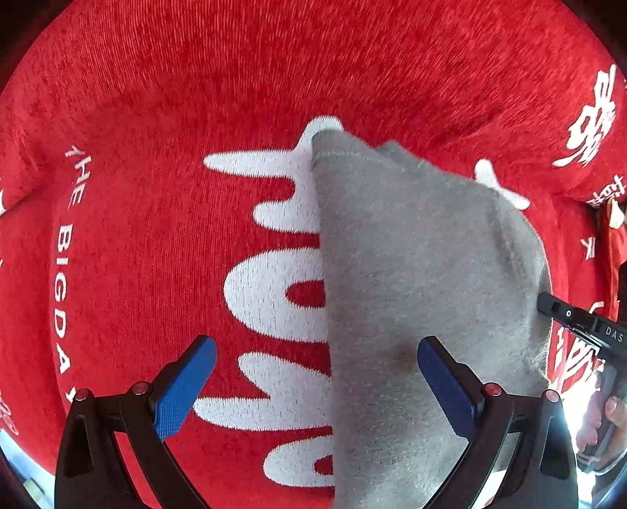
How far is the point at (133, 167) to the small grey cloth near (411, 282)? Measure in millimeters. 240 mm
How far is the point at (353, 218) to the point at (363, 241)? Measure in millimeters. 16 mm
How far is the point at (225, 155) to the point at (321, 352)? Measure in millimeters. 167 mm
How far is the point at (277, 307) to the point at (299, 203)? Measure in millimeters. 76 mm
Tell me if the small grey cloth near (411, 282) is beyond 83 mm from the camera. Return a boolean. True
